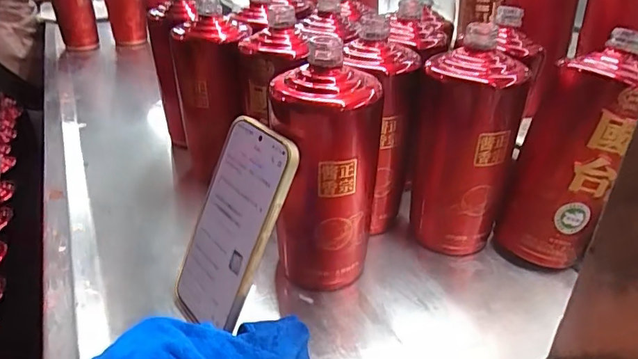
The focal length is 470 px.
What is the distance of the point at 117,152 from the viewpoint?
123.2 centimetres

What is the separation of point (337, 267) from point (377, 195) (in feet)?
0.281

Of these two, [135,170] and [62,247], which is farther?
[135,170]

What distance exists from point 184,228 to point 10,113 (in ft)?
3.114

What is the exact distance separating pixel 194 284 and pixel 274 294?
84 mm

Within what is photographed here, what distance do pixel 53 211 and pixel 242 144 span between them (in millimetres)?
262

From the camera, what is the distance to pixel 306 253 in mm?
384

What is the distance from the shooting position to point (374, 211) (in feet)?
1.473

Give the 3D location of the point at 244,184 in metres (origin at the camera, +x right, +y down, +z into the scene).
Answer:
(-0.054, 0.004, 0.344)

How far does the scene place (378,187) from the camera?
0.431 metres

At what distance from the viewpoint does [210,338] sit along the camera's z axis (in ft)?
1.052

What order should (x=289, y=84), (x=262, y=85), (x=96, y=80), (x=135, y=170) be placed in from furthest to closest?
(x=135, y=170) → (x=96, y=80) → (x=262, y=85) → (x=289, y=84)

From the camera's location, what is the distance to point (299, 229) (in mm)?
374

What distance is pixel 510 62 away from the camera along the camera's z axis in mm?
369

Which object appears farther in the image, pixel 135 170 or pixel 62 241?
pixel 135 170

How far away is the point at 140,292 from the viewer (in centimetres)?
41.0

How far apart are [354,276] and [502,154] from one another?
15.9 cm

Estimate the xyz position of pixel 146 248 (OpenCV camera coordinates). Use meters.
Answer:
(-0.166, 0.066, 0.457)

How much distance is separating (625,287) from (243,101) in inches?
13.54

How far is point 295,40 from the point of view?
44.3cm

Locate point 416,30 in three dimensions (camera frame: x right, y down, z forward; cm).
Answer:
(9.7, -14.7, 46.7)

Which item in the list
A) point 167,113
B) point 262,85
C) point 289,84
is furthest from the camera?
point 167,113

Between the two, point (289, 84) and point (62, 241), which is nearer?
point (289, 84)
